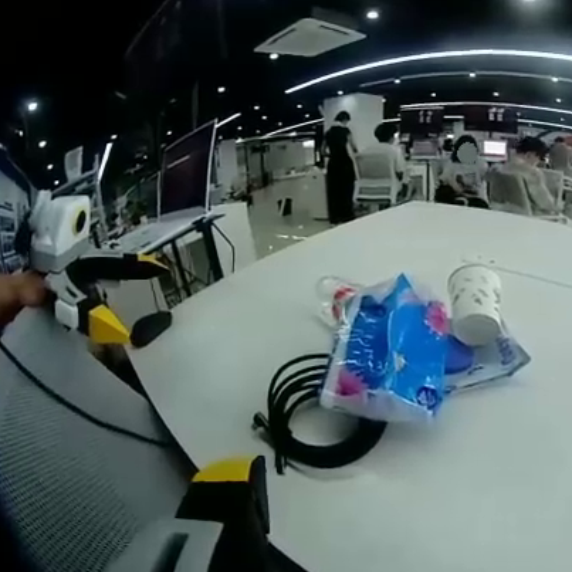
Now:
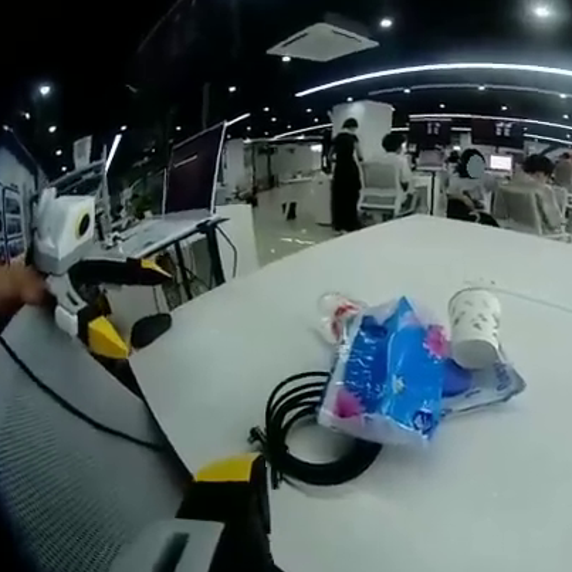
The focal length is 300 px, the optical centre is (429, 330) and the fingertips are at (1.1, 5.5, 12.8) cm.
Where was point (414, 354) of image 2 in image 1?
[414, 331]
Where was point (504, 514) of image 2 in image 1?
[511, 491]
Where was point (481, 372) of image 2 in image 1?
[484, 349]
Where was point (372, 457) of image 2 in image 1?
[377, 437]
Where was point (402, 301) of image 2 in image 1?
[400, 279]
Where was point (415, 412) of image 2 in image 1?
[418, 388]
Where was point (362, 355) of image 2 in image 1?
[363, 334]
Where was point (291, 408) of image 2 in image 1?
[294, 391]
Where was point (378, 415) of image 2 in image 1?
[381, 390]
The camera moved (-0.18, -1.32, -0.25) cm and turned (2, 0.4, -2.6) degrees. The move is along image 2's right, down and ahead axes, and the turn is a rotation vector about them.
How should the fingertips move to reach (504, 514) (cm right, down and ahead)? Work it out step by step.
In image 1: (511, 491)
Lens distortion: too large to triangulate
Estimated depth ≈ 20.7 cm
Right of the camera ≈ 6.2 cm
Down from the camera ≈ 15.1 cm
From the fingertips = (right, down, depth) - fingertips = (6.2, 15.1, 20.7) - (1.1, 5.5, 12.8) = (5.1, 9.6, 7.9) cm
Is that point where the fingertips would close? no
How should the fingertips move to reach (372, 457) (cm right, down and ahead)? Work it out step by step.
In image 1: (377, 437)
Lens distortion: too large to triangulate
Estimated depth ≈ 24.2 cm
Right of the camera ≈ -4.9 cm
Down from the camera ≈ 11.1 cm
From the fingertips = (right, down, depth) - fingertips = (-4.9, 11.1, 24.2) - (1.1, 5.5, 12.8) = (-6.0, 5.6, 11.4) cm
Is that point where the fingertips would close? no
